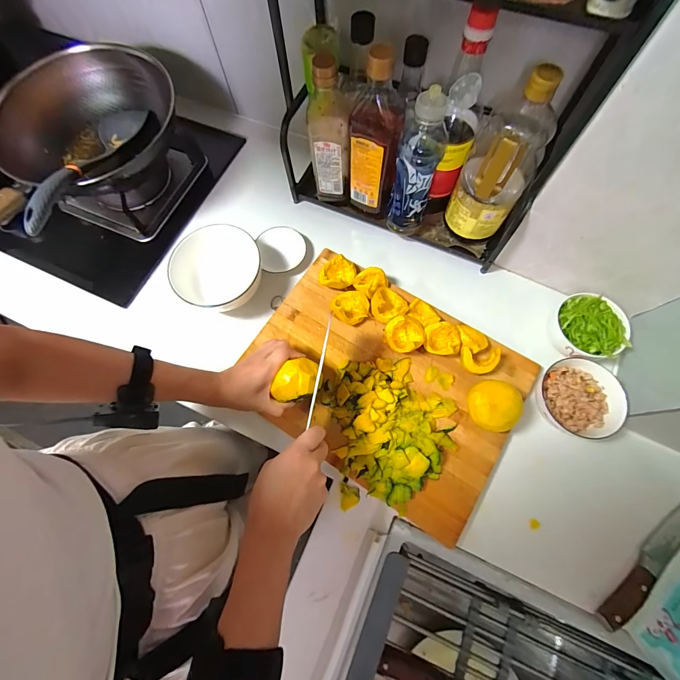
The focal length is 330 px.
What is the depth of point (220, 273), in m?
0.53
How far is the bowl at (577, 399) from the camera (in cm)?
49.1
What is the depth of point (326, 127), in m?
0.49
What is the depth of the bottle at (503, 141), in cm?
47.5
